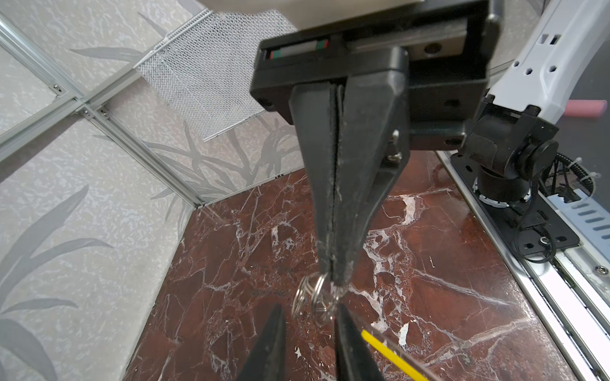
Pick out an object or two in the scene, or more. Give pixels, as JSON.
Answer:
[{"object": "split rings", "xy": [311, 297]}]

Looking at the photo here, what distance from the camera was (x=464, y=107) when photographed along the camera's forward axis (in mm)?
97

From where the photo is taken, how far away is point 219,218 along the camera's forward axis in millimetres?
663

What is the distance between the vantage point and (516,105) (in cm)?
24.8

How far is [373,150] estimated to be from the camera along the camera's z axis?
0.082m

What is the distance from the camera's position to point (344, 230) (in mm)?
91

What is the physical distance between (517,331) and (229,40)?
2.090ft

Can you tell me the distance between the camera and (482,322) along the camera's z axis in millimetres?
275

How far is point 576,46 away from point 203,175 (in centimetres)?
81.2

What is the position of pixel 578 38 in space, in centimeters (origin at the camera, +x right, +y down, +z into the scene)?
(26.7, -13.9, 21.3)

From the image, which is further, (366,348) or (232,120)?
(232,120)

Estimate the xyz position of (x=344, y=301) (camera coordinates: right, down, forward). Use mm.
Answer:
(64, 165, 364)

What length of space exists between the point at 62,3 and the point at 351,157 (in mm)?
702

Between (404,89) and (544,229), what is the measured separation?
357 mm

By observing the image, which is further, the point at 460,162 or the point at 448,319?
the point at 460,162

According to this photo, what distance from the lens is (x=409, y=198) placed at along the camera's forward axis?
423 mm

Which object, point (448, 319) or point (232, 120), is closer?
point (448, 319)

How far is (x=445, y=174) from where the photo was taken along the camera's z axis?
419 millimetres
